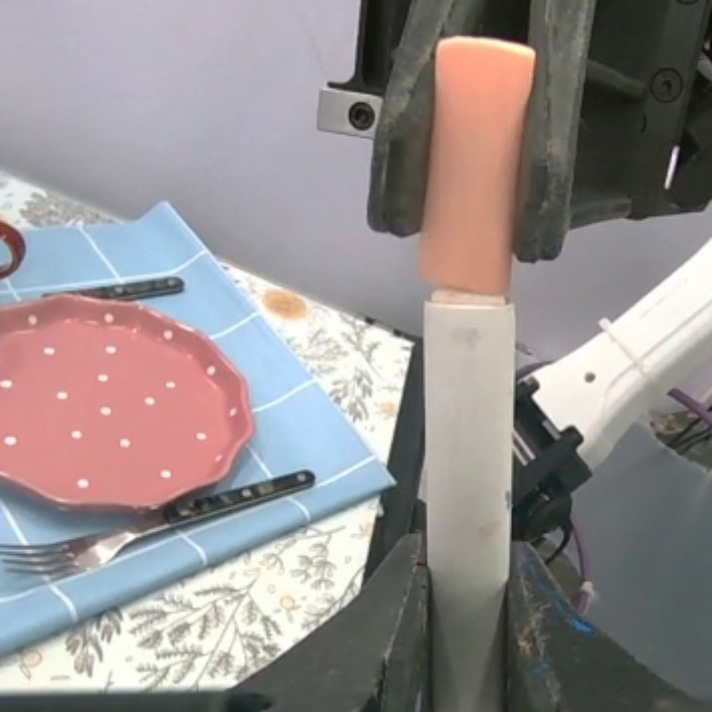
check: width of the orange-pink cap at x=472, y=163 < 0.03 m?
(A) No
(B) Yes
(B)

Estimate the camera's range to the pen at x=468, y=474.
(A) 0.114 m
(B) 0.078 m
(A)

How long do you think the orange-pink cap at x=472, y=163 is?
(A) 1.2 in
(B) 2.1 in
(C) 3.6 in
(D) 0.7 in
(A)

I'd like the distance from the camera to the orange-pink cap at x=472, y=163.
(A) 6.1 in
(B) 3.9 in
(B)

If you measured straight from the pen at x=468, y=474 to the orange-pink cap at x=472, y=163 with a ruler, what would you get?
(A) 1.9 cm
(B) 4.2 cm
(B)

